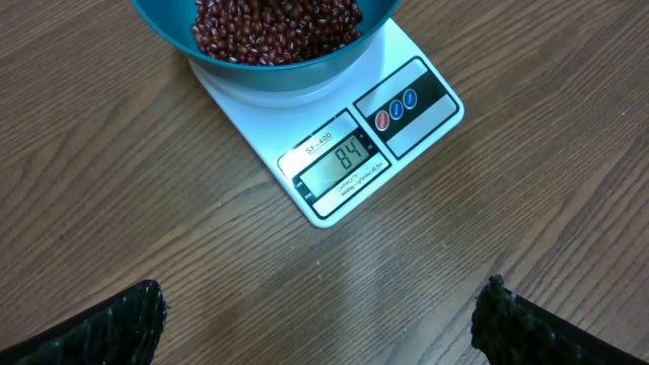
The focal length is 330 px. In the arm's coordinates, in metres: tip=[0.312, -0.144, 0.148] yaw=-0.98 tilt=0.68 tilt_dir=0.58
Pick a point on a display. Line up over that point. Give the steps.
Display: at (346, 156)
Going straight down, the gripper lands at: (321, 273)
Offset right in the image ≈ 0.017 m
Offset up in the image ≈ 0.086 m
Image right, in the arm's axes = (cos(yaw), sin(yaw)) = (cos(-0.98), sin(-0.98)) = (0.557, -0.830)
Image up, in the arm's axes = (-sin(yaw), cos(yaw)) = (0.830, 0.557)
Move = offset right × image right + offset up × image up = 0.017 × (0.557, -0.830) + 0.086 × (0.830, 0.557) = (0.081, 0.034) m
New position = tip + move = (0.312, -0.144) + (0.081, 0.034) = (0.393, -0.110) m
Distance to move = √(0.081² + 0.034²) = 0.088 m
Lined up already (within 0.02 m)? 0.088 ≥ 0.02, so no
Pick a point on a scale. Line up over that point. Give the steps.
Scale: at (337, 133)
Going straight down, the gripper lands at: (321, 273)
Offset right in the image ≈ 0.010 m
Offset up in the image ≈ 0.103 m
Image right, in the arm's axes = (cos(yaw), sin(yaw)) = (cos(-0.98), sin(-0.98)) = (0.557, -0.830)
Image up, in the arm's axes = (-sin(yaw), cos(yaw)) = (0.830, 0.557)
Move = offset right × image right + offset up × image up = 0.010 × (0.557, -0.830) + 0.103 × (0.830, 0.557) = (0.091, 0.049) m
New position = tip + move = (0.312, -0.144) + (0.091, 0.049) = (0.403, -0.095) m
Distance to move = √(0.091² + 0.049²) = 0.103 m
Lined up already (within 0.02 m)? 0.103 ≥ 0.02, so no
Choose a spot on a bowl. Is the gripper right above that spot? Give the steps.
Bowl: at (296, 77)
Going straight down, the gripper lands at: (321, 273)
Offset right in the image ≈ -0.016 m
Offset up in the image ≈ 0.112 m
Image right, in the arm's axes = (cos(yaw), sin(yaw)) = (cos(-0.98), sin(-0.98)) = (0.557, -0.830)
Image up, in the arm's axes = (-sin(yaw), cos(yaw)) = (0.830, 0.557)
Move = offset right × image right + offset up × image up = -0.016 × (0.557, -0.830) + 0.112 × (0.830, 0.557) = (0.084, 0.076) m
New position = tip + move = (0.312, -0.144) + (0.084, 0.076) = (0.396, -0.068) m
Distance to move = √(0.084² + 0.076²) = 0.113 m
Lined up (within 0.02 m)? 0.113 ≥ 0.02, so no
